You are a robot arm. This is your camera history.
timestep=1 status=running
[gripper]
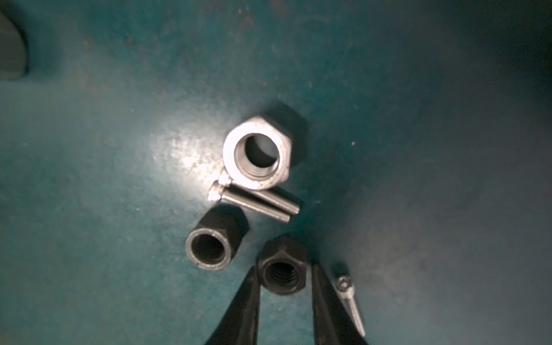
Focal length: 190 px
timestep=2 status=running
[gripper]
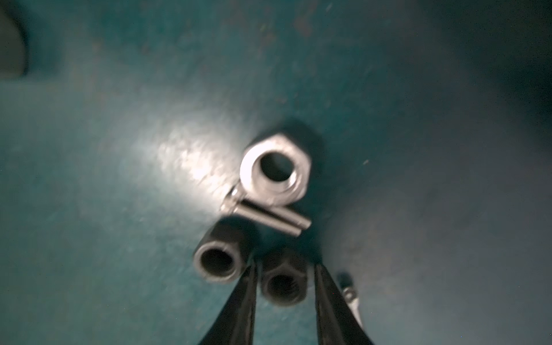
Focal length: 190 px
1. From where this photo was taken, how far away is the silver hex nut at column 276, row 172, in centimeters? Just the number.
8.2
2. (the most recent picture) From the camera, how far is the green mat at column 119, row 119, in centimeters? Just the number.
7.8
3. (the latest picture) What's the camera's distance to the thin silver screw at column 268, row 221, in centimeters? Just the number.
8.3
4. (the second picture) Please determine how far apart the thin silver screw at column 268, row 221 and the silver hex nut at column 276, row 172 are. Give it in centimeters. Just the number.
2.0
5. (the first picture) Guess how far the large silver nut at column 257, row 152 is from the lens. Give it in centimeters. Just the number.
8.1
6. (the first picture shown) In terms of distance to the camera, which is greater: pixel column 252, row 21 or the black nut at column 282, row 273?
black nut at column 282, row 273
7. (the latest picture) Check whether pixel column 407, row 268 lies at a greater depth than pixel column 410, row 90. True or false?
true
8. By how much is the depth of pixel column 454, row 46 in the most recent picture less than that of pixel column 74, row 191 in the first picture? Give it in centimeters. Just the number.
2.9
